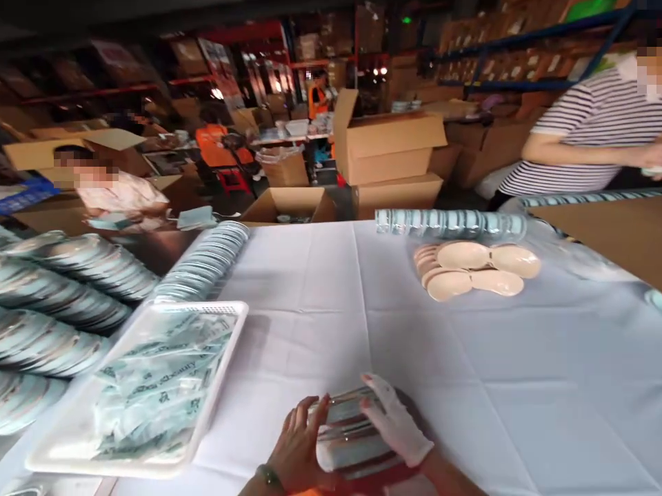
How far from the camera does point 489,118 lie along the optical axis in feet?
8.87

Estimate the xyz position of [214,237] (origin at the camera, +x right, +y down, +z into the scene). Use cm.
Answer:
(-51.4, -6.3, 94.2)

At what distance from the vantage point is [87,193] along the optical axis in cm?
134.7

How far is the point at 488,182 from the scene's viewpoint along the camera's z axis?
226.4cm

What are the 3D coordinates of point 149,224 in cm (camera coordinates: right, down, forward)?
(-137.6, -23.7, 161.4)

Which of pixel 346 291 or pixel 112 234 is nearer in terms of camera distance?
pixel 346 291

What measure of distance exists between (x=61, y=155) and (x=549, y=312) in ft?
7.63

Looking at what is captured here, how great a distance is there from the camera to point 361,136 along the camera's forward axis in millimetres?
1454

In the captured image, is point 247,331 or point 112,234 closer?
point 247,331

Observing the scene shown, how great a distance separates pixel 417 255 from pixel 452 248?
5.48 inches

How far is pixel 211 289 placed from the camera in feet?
2.70

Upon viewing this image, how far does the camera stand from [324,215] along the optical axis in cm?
177.5

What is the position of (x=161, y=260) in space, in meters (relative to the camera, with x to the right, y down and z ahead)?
(-1.415, 0.135, 1.775)

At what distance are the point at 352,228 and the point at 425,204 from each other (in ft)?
3.97

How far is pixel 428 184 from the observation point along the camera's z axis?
180.3cm

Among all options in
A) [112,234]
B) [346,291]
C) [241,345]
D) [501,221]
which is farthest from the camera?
[112,234]

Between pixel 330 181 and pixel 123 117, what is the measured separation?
3.22 m

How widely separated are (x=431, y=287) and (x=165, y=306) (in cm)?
83.9

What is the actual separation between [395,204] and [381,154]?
60.1 cm

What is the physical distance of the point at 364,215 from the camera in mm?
2112

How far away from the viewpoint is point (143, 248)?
1.64 metres

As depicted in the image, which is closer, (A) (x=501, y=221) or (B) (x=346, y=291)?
(B) (x=346, y=291)

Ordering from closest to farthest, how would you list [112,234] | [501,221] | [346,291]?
[346,291], [501,221], [112,234]
